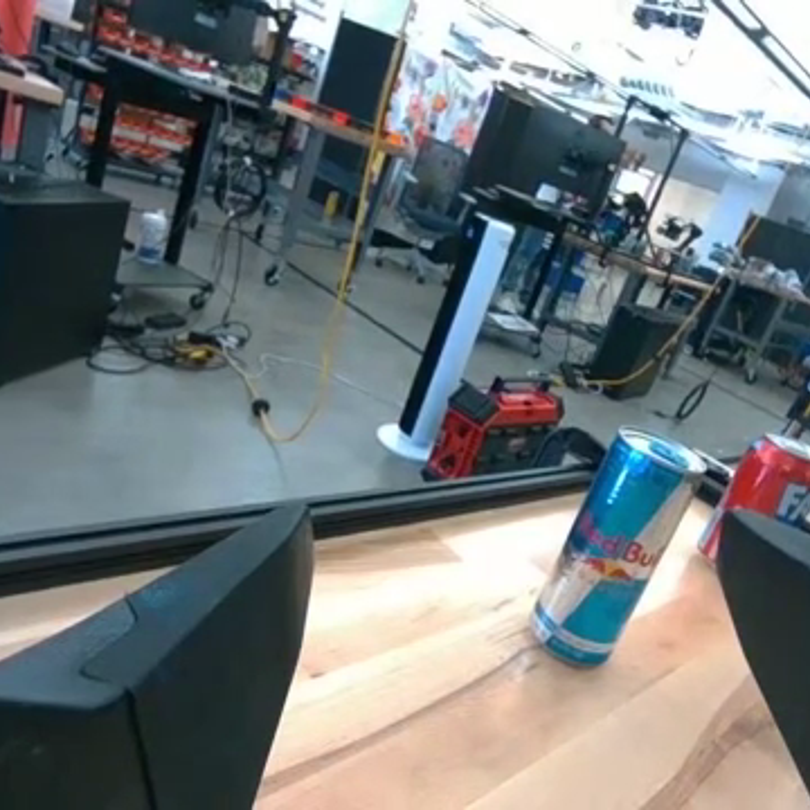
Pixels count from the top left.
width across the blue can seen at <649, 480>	4.8 cm
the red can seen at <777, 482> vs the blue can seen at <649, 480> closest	the blue can
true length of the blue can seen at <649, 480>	13.6 cm
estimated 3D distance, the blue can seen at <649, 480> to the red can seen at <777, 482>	24.8 cm
